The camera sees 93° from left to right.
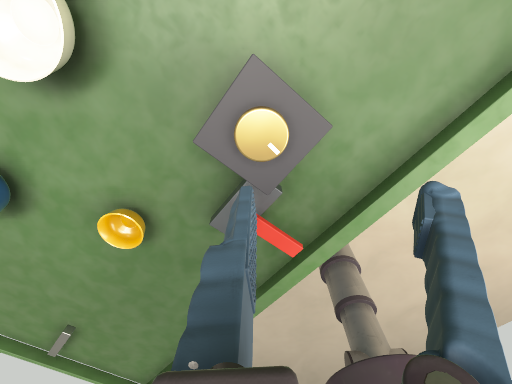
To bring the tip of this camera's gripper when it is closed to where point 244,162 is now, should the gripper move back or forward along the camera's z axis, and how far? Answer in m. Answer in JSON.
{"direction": "forward", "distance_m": 0.126}

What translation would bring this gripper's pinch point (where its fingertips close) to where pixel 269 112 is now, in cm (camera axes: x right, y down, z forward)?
(1.7, -10.5, 8.5)

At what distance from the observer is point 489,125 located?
1.139ft

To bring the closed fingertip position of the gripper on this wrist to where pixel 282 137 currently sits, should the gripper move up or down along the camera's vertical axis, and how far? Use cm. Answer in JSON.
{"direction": "up", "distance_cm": 7.8}

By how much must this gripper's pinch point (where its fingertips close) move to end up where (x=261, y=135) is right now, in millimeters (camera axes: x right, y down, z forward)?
(7, -80, 98)

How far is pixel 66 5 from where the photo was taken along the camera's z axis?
0.935ft

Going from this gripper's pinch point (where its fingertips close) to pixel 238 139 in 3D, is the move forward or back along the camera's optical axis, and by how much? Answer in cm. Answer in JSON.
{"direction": "forward", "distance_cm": 10.1}

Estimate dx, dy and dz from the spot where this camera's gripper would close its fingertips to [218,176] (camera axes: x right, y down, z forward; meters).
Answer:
(-0.065, -0.037, 0.219)

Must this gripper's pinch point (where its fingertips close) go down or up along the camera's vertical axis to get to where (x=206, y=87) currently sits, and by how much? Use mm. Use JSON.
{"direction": "up", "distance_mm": 163}

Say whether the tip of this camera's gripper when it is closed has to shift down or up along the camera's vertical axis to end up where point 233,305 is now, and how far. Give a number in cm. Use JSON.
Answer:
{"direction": "down", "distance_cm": 3.5}

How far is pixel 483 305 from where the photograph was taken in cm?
8.8

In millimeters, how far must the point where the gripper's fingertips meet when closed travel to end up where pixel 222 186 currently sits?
237

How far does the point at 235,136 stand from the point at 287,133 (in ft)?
0.213

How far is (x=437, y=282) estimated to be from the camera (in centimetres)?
10.5

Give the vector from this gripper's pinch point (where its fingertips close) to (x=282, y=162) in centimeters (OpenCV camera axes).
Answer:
(3.7, -5.0, 12.6)

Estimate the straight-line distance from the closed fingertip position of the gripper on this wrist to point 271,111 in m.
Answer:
0.137

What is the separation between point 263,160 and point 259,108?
6.5 cm

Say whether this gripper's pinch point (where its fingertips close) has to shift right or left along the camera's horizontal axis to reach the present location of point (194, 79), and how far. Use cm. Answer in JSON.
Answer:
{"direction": "left", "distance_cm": 8.9}

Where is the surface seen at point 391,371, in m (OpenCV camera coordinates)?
(0.262, 0.346, 0.467)

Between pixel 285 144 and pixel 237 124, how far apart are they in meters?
0.065
